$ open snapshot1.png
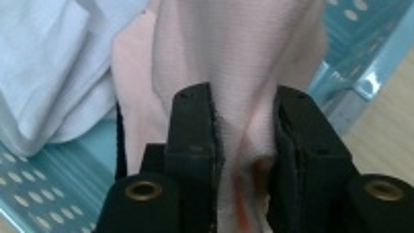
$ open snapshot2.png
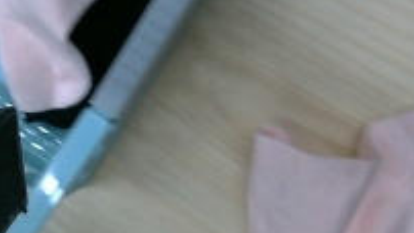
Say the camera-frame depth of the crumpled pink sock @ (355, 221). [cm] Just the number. 22.6
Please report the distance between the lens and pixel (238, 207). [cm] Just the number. 23.3
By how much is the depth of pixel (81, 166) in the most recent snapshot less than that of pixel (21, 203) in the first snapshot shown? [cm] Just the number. 5.1
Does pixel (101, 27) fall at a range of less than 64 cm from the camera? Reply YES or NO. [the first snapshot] YES
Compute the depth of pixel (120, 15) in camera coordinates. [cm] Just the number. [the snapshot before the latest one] 26.5
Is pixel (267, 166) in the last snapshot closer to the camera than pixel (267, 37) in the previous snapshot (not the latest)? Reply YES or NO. NO
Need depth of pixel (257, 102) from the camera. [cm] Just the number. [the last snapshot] 23.2
